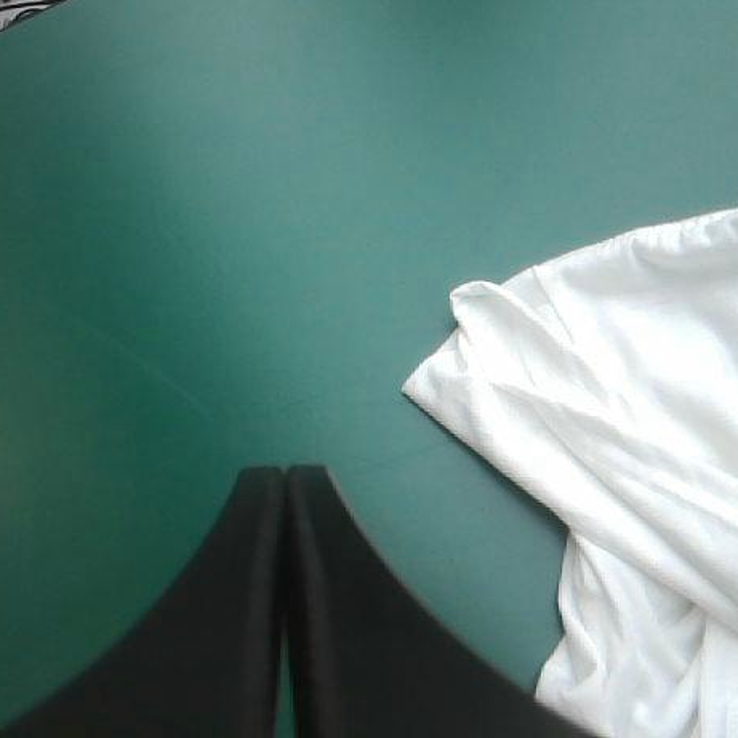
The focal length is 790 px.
The depth at the T-shirt at [674, 401] is fourteen inches.
From the hand's current position, the T-shirt at [674, 401] is to the right.
